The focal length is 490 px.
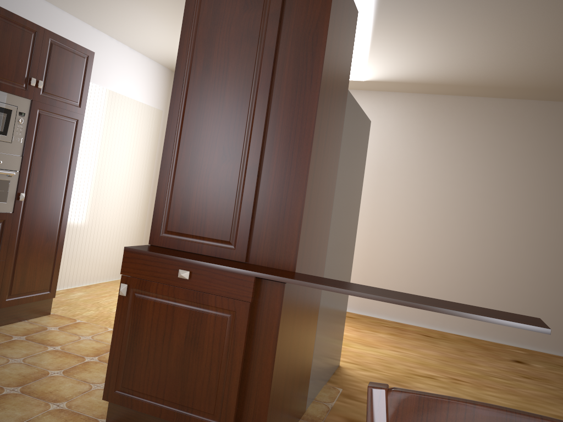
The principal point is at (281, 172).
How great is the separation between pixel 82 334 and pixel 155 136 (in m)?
2.81

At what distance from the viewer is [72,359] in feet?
9.35

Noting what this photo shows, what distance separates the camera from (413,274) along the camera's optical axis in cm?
513

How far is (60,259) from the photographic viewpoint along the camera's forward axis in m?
3.67

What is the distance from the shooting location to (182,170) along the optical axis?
2.28m

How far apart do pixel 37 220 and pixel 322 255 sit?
2120 millimetres

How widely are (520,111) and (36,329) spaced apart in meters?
4.73

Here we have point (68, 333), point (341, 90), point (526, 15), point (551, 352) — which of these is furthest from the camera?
point (551, 352)

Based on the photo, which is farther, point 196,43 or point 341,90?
point 341,90

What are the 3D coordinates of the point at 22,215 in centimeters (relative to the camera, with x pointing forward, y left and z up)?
(330, 176, -29)

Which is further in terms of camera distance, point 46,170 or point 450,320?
point 450,320

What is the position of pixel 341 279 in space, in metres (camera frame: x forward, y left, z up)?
(3.14, -0.39, -0.69)

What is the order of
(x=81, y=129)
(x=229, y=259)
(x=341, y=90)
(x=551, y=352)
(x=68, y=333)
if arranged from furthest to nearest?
(x=551, y=352), (x=81, y=129), (x=68, y=333), (x=341, y=90), (x=229, y=259)

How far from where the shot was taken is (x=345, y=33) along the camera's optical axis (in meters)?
2.46

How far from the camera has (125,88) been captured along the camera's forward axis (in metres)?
5.05

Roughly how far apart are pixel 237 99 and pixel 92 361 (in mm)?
1827

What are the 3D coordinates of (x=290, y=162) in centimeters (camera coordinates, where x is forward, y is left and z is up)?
(214, -4, 4)

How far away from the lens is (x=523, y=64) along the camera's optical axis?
3.91 meters

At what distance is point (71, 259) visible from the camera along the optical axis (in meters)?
4.59

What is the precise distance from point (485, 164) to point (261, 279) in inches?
148

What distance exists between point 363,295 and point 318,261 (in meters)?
0.68

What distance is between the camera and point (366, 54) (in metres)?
4.22

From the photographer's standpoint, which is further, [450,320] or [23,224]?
[450,320]
